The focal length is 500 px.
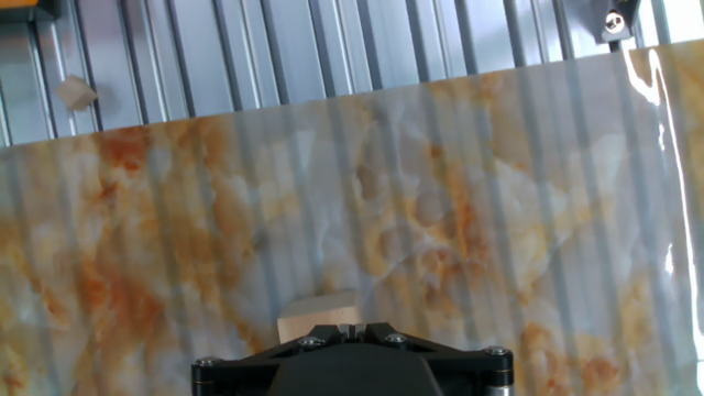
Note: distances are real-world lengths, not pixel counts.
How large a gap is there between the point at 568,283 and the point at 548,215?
0.060 m

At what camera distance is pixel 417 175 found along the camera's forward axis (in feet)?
1.382

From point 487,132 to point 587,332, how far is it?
189mm

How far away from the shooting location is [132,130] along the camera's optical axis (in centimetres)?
42.4

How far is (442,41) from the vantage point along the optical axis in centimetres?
41.9

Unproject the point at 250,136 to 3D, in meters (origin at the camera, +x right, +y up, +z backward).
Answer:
(-0.090, 0.058, -0.423)

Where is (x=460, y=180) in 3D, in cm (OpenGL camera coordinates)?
(8.8, 2.0, -42.1)

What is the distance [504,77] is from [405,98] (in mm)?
85

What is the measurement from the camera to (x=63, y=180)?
42.5 cm

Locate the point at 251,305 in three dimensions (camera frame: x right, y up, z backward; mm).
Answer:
(-90, -86, -426)

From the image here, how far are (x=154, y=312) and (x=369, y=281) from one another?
186mm

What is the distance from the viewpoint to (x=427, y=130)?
420mm

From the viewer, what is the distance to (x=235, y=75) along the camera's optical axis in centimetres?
42.3

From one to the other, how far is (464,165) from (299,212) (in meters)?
0.146

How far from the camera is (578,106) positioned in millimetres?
418

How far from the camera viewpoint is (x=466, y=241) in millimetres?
422

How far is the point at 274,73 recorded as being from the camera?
42.2 centimetres

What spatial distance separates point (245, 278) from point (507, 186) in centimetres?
23.6
